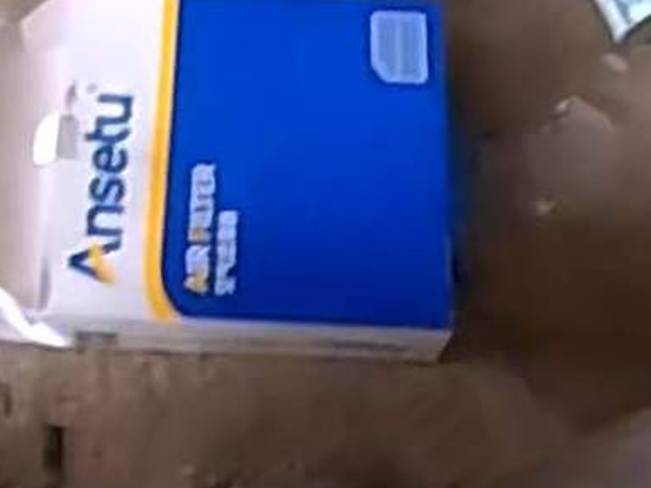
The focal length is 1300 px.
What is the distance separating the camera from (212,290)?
29.25 inches

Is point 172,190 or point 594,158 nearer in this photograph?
point 172,190

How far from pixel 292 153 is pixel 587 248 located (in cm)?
20.1

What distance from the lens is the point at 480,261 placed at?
2.691ft

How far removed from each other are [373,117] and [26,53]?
22.5 cm

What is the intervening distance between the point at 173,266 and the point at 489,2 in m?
0.310

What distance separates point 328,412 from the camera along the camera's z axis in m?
0.785

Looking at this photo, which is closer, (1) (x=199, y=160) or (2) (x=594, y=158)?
(1) (x=199, y=160)

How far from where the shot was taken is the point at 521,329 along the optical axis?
2.668ft

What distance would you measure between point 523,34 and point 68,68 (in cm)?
31.2

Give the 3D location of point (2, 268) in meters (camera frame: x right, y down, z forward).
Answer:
(-0.191, 0.015, 0.757)

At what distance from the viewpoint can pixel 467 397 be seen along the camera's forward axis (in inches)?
31.06

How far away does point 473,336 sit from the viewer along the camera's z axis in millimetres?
807

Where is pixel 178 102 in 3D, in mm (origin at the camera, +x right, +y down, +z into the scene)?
(-90, -87, 793)

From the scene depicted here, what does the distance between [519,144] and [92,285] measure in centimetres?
30.3

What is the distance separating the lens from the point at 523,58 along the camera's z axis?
0.886 meters

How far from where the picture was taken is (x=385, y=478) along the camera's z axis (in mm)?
755

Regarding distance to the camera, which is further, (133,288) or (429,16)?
(429,16)

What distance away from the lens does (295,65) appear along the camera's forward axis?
820mm

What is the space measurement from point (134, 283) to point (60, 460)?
112 mm

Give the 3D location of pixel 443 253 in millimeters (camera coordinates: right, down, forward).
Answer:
(68, 5, 763)
